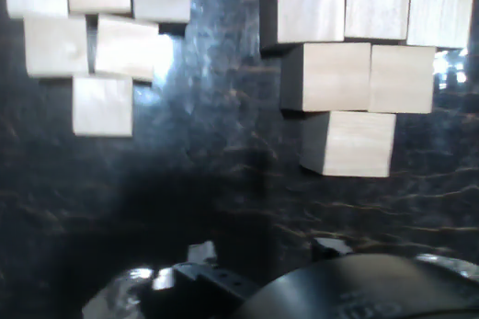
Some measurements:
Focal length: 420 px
How wide must the gripper open to fit around the block near <347, 149>?
[a] 5.7 cm
[b] 3.6 cm
[a] 5.7 cm
What is the longest dimension of the block near <347, 149>?
[a] 14.2 cm
[b] 8.0 cm
[c] 25.1 cm
[d] 44.4 cm
[b] 8.0 cm
